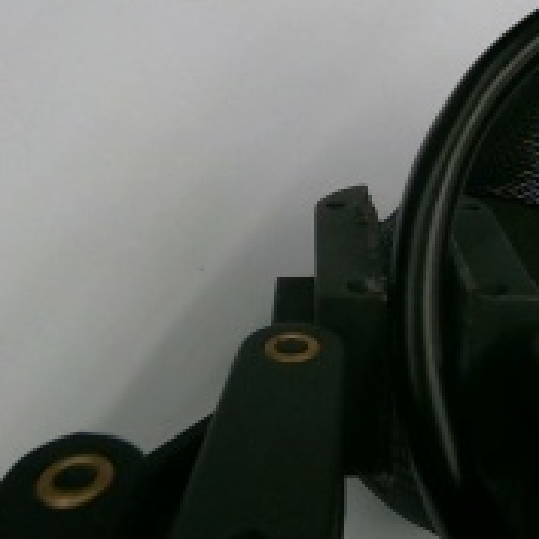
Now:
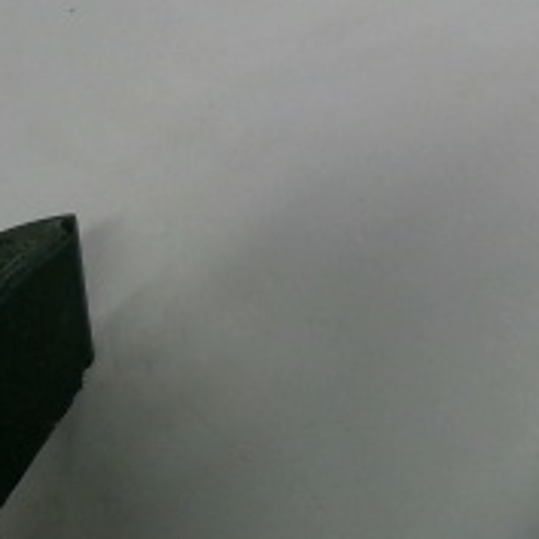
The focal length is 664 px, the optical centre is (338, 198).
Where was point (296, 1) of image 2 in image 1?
out of view
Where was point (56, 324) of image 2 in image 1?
on the gripper
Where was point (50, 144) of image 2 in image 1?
out of view
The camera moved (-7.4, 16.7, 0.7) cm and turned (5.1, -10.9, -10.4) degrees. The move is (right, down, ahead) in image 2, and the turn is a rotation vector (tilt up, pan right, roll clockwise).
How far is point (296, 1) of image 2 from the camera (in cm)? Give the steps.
Match in image 1: out of view, so can't triangulate
Depth by eye ≈ 13.3 cm
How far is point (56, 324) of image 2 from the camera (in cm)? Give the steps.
Match in image 1: it moves with the camera, so can't triangulate
Depth by eye ≈ 7.7 cm
